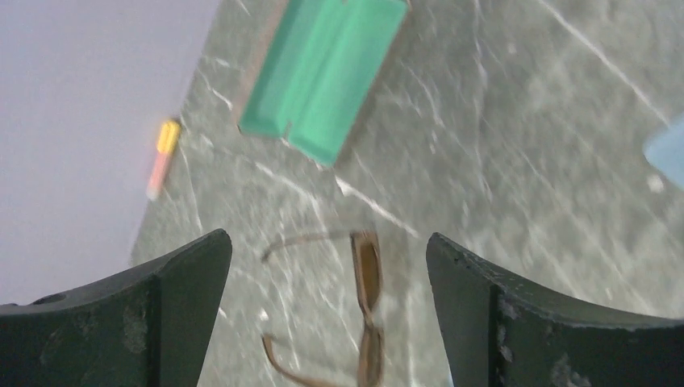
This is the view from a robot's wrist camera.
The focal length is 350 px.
the depth at the surface at (281, 183)?
A) 38.1 cm B) 171.9 cm C) 104.0 cm D) 63.0 cm
A)
Which of the surface at (181, 63) or the surface at (475, 242) is the shorter distance from the camera?
A) the surface at (475, 242) B) the surface at (181, 63)
A)
Calculate the distance from the surface at (475, 242) to the surface at (281, 183).
A) 3.8 cm B) 11.8 cm C) 20.8 cm D) 6.7 cm
C)
dist the surface at (181, 63) to the surface at (552, 79)?
A) 27.5 cm B) 42.4 cm
B)
Quick check: how far is the surface at (135, 335) from the surface at (495, 195)?
A) 11.8 cm B) 25.1 cm
B)
